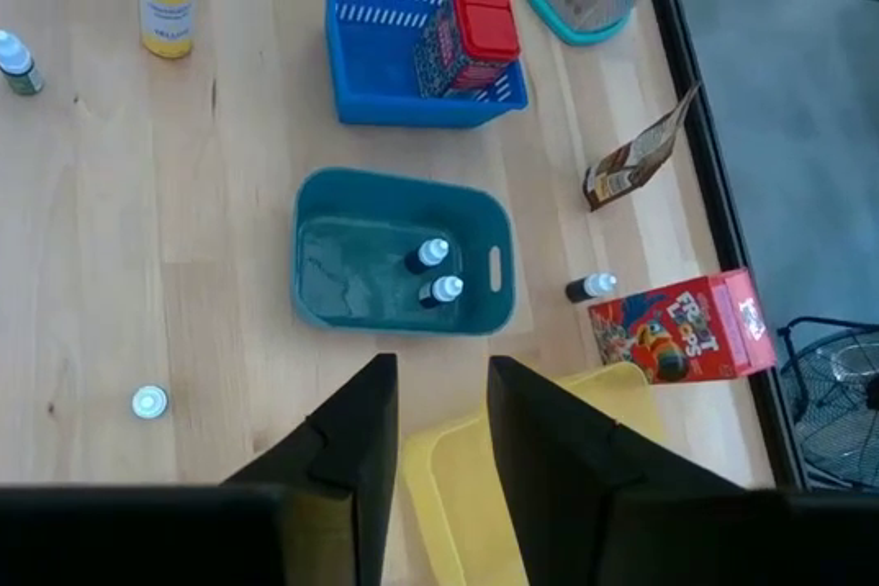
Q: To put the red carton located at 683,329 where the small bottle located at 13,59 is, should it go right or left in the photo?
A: left
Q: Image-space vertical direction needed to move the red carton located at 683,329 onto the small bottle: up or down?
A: up
